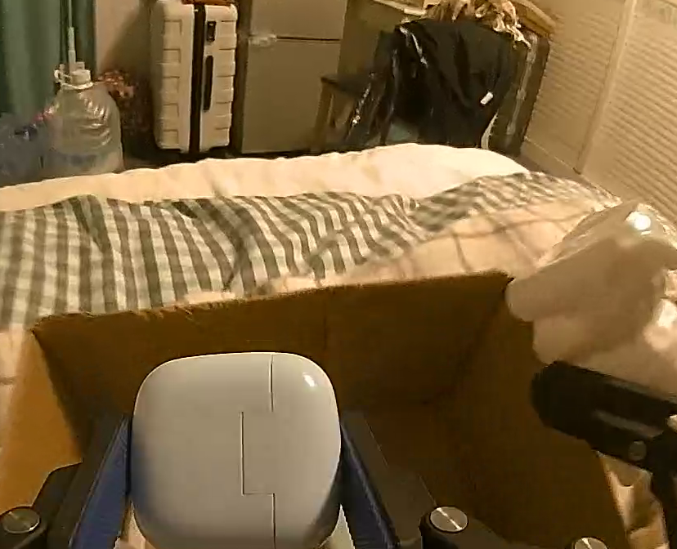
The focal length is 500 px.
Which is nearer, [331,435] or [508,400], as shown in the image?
[331,435]

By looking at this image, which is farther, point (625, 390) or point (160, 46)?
point (160, 46)

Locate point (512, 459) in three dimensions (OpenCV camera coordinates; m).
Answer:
(0.086, 0.085, 0.218)

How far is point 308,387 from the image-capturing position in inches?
4.27

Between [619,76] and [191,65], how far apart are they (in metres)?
2.004

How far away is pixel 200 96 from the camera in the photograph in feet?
5.577

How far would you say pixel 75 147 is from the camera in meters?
1.352

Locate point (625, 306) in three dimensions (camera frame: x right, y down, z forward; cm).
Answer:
(7.2, 0.7, 11.1)

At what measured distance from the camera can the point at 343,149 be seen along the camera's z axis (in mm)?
1367

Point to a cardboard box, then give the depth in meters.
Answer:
[293, 328], 0.212 meters

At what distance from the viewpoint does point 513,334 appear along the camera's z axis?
0.222 m

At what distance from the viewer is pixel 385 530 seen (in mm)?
79

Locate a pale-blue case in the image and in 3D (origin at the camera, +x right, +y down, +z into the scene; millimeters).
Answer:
(238,454), at (-20, 38, 99)

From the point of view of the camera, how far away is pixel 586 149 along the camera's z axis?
7.744ft

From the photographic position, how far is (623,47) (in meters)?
2.022

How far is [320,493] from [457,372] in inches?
6.94

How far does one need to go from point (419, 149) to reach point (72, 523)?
0.776 meters

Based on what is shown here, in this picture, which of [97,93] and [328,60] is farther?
[328,60]

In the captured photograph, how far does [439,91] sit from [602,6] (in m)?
1.596
